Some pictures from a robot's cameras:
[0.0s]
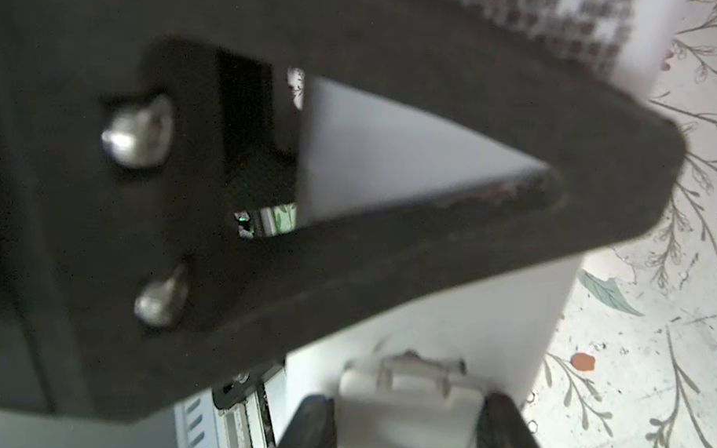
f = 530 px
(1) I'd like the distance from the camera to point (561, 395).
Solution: 10 inches
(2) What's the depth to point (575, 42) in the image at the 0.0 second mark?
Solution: 2 inches
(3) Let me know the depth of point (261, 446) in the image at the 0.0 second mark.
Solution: 15 inches
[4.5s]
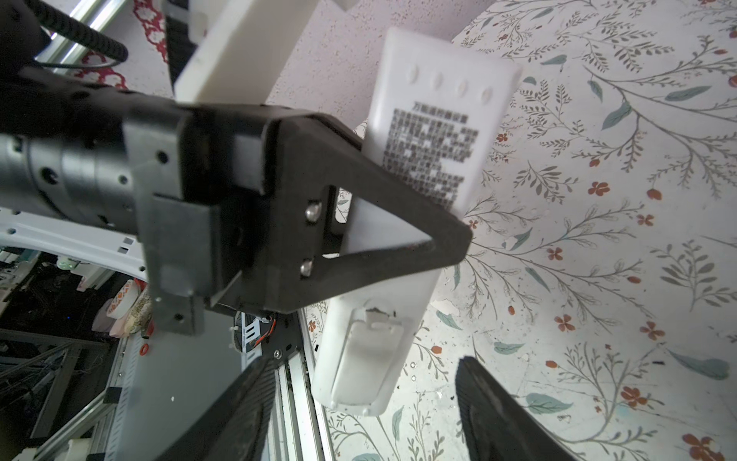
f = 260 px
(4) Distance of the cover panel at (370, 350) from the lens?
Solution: 5 inches
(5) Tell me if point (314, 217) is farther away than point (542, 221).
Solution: No
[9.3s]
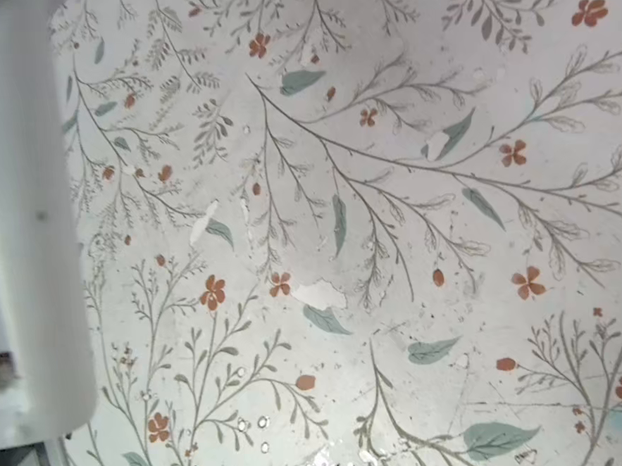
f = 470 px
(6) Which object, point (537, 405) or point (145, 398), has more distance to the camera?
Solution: Point (145, 398)
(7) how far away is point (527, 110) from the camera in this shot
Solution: 9 inches
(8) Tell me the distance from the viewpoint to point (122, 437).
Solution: 11 inches
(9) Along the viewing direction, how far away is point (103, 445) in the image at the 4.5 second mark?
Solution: 20 inches
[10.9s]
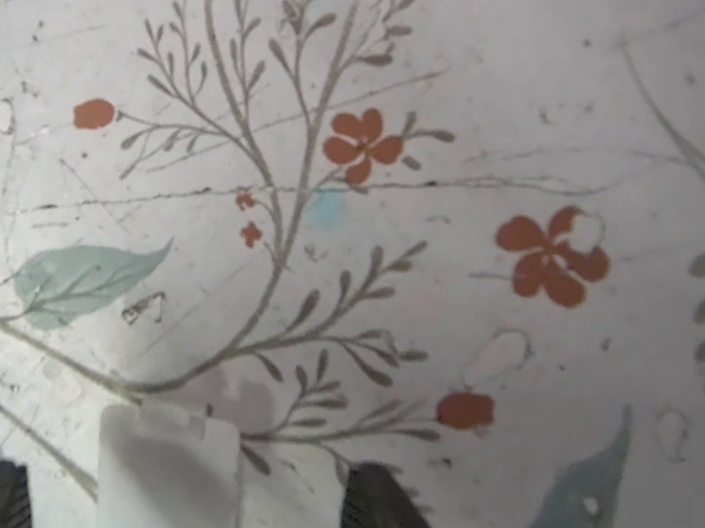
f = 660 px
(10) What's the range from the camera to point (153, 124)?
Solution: 5 inches
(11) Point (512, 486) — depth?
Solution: 5 inches
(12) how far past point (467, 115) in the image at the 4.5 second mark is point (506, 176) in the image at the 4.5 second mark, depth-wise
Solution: 9 inches
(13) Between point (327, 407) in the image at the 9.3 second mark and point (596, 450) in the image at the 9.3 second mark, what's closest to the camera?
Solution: Point (596, 450) in the image at the 9.3 second mark
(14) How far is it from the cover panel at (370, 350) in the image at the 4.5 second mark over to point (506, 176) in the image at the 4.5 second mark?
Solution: 11 inches
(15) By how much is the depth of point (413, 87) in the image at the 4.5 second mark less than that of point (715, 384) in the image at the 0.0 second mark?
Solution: 5 inches
